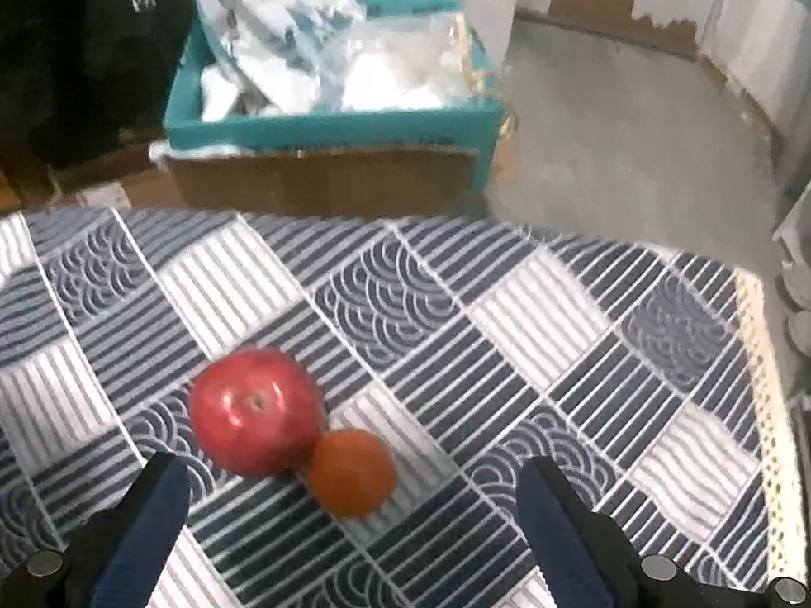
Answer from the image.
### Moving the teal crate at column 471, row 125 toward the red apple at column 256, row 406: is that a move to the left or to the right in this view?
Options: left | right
left

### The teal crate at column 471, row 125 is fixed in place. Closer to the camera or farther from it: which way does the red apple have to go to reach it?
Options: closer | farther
farther

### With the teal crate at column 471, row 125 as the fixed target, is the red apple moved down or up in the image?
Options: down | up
up

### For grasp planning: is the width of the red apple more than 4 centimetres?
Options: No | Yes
Yes

